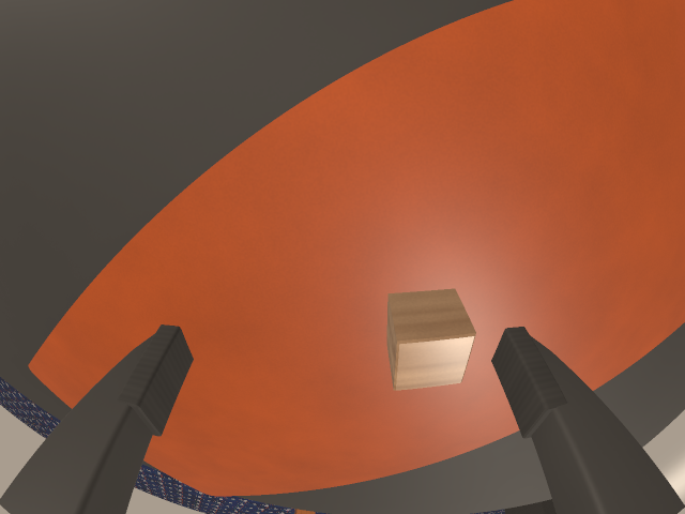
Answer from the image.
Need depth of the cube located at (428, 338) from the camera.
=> About 3.1 inches.
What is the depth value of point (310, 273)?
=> About 3.7 inches.
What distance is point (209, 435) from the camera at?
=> About 6.0 inches.
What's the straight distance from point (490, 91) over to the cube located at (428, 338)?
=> About 2.7 inches.
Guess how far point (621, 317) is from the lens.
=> About 4.3 inches.
